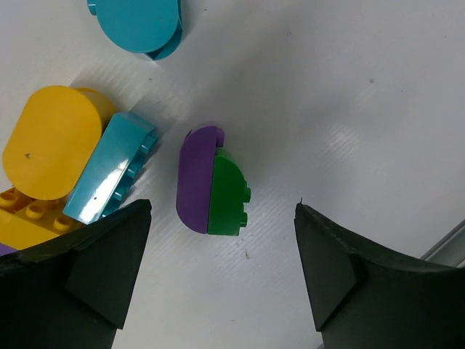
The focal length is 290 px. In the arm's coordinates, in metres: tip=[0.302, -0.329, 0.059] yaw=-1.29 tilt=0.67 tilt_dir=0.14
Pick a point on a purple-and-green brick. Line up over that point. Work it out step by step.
Purple-and-green brick: at (211, 190)
Spot straight below the gripper: (219, 202)
Error right in the image ≈ -0.004 m
Error up in the image ≈ 0.007 m
Image right, in the arm's axes = (cos(yaw), sin(yaw)) = (cos(-1.29), sin(-1.29)) = (0.277, -0.961)
Image up, in the arm's axes = (-sin(yaw), cos(yaw)) = (0.961, 0.277)
Move = error right × image right + error up × image up = -0.004 × (0.277, -0.961) + 0.007 × (0.961, 0.277) = (0.006, 0.006) m
Goal = tip + move = (0.302, -0.329) + (0.006, 0.006) = (0.308, -0.323) m
Distance to move = √(0.006² + 0.006²) = 0.008 m
Lined up to begin with (within 0.02 m)? 0.008 < 0.02, so yes
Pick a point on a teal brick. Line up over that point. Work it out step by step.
Teal brick: at (113, 174)
Spot straight below the gripper: (219, 202)
Error right in the image ≈ -0.056 m
Error up in the image ≈ 0.017 m
Image right, in the arm's axes = (cos(yaw), sin(yaw)) = (cos(-1.29), sin(-1.29)) = (0.277, -0.961)
Image up, in the arm's axes = (-sin(yaw), cos(yaw)) = (0.961, 0.277)
Move = error right × image right + error up × image up = -0.056 × (0.277, -0.961) + 0.017 × (0.961, 0.277) = (0.001, 0.059) m
Goal = tip + move = (0.302, -0.329) + (0.001, 0.059) = (0.303, -0.270) m
Distance to move = √(0.001² + 0.059²) = 0.059 m
Lined up to begin with (within 0.02 m)? 0.059 ≥ 0.02, so no
